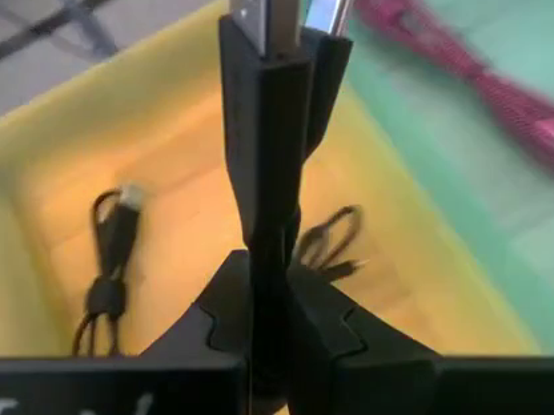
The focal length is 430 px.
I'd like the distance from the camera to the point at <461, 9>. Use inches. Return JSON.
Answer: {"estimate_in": 10.9}
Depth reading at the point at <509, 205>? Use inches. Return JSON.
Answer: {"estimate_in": 9.5}
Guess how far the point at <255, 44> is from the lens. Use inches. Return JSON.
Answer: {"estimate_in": 2.6}
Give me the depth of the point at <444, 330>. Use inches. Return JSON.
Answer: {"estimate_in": 8.8}
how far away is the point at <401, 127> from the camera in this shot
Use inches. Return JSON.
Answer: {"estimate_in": 10.1}
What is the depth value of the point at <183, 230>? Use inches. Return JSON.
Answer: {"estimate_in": 9.5}
